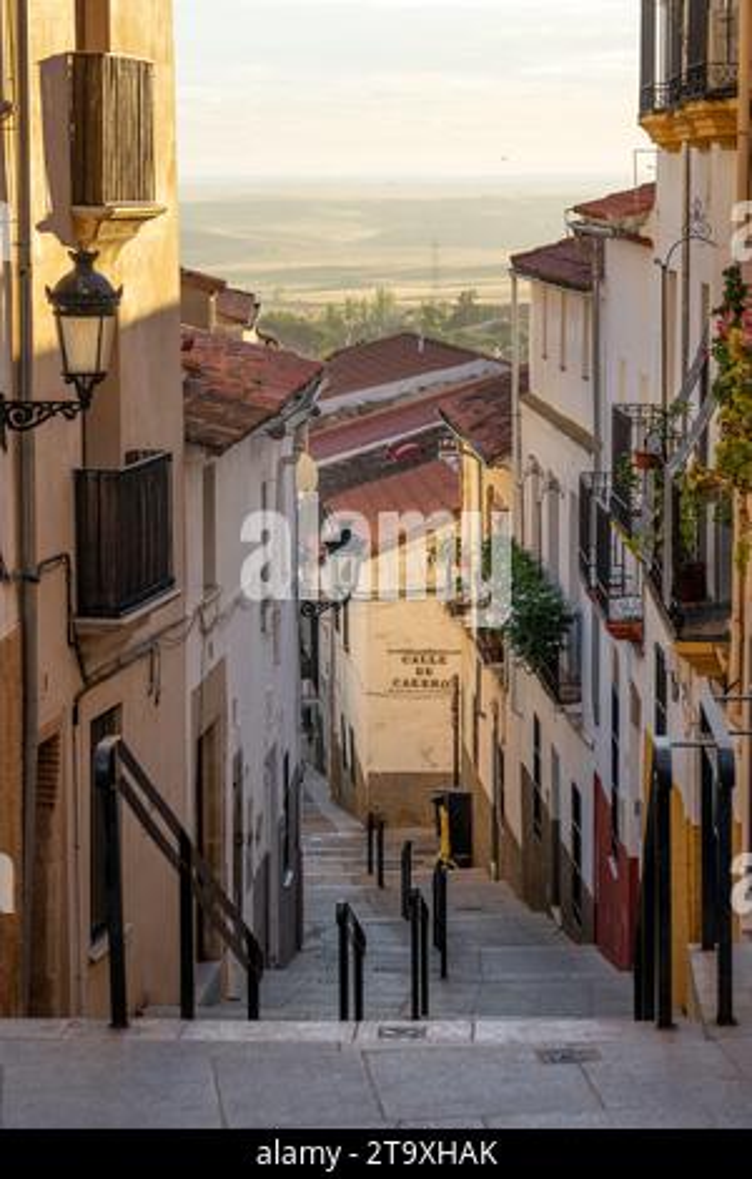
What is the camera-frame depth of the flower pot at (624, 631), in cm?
2299.2
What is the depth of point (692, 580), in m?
17.203
